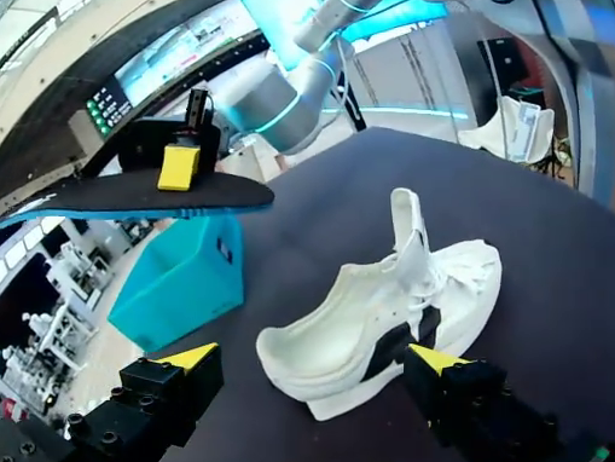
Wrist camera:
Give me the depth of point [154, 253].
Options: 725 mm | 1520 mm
725 mm
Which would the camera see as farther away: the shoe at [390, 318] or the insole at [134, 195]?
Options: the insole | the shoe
the shoe
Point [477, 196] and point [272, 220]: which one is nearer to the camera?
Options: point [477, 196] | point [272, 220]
point [477, 196]
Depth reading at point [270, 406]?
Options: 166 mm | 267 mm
267 mm
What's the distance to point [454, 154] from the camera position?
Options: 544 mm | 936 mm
544 mm
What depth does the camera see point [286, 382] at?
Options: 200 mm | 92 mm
200 mm
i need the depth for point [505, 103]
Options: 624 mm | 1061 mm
1061 mm
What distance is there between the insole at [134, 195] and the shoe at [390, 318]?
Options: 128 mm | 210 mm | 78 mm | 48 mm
210 mm
